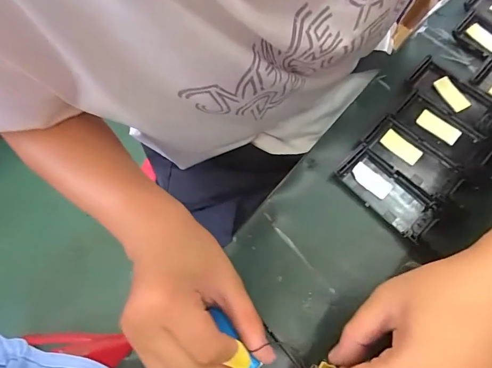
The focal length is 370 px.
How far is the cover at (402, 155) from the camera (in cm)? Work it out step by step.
Edge pixels: (375, 131), (453, 191)
Physical size: about 8.4 cm
Size in pixels = sqrt((453 - 375)^2 + (191 - 131)^2) = 98 px
Distance from the camera = focal length * physical size / size in pixels = 370 * 8.4 / 98 = 31.7 cm
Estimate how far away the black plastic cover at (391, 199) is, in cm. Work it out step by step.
Edge pixels: (344, 160), (429, 227)
Physical size: about 8.9 cm
Size in pixels = sqrt((429 - 344)^2 + (227 - 160)^2) = 108 px
Distance from the camera = focal length * physical size / size in pixels = 370 * 8.9 / 108 = 30.5 cm
